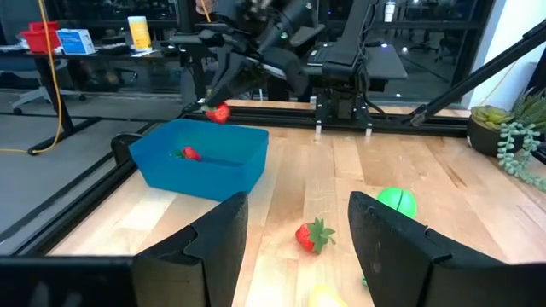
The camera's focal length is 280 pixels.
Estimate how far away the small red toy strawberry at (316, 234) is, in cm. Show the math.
Physical span ≈ 3.5 cm
Edge pixels: (301, 244), (328, 228)
Apparent span = √((328 - 301)² + (244 - 228)²) = 31 px
Depth = focal length × physical span / apparent span = 280 × 3.5 / 31 = 31.6 cm
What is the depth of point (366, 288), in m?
0.28
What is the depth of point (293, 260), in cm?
30.8
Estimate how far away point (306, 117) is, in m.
0.64
